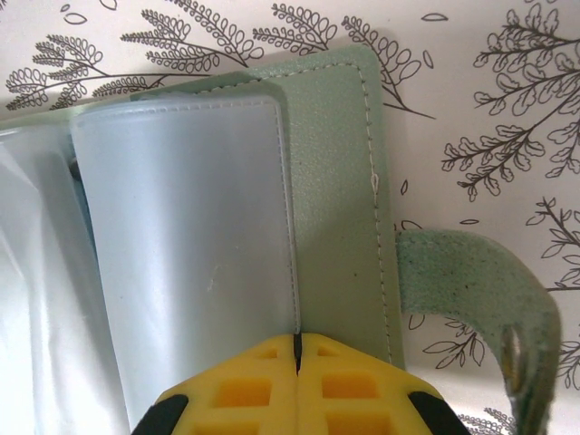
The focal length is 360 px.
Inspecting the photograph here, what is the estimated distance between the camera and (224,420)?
2.26 inches

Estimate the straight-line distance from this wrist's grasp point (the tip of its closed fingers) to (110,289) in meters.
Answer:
0.05

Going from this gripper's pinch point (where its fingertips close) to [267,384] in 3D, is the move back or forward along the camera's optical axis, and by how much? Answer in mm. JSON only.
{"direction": "back", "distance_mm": 24}

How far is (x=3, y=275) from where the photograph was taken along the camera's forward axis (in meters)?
0.10

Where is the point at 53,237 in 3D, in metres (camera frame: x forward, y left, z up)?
(0.096, 0.065, -0.006)

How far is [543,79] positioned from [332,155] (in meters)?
0.04

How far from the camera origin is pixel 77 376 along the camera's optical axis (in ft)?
0.35

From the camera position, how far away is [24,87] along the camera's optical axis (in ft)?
0.31

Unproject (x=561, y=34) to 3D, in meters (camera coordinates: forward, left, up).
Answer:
(0.069, -0.053, 0.036)

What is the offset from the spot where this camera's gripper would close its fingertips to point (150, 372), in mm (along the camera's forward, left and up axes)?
(2, 40, -6)

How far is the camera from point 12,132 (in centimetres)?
9.1

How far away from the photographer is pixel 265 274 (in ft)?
0.28

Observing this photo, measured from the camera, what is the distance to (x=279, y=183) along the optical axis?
8.2 centimetres

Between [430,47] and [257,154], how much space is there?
0.04m

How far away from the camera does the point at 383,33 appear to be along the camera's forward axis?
0.07m

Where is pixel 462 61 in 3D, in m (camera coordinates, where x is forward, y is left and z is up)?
(0.073, -0.035, 0.032)

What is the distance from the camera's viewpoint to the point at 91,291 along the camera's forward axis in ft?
0.34

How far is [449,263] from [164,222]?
2.63 inches

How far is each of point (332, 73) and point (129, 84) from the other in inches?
2.03

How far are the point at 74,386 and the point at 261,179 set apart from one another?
9.1 cm

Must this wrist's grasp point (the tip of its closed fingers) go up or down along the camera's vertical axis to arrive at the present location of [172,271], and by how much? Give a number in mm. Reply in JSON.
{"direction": "up", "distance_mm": 23}

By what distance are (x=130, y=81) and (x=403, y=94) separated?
0.219 feet
